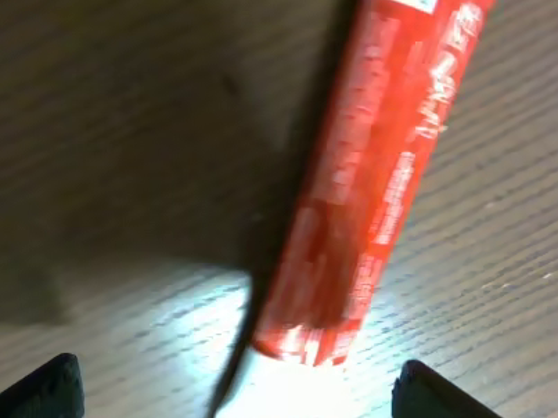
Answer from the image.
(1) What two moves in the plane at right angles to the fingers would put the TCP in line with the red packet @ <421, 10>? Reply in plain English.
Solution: Lining up the fingers on the red packet @ <421, 10> means moving them 38 mm right and 71 mm up.
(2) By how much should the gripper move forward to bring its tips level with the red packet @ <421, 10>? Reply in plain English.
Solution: Looking down the gripper's axis, the fingertips are behind the red packet @ <421, 10> by 31 mm.
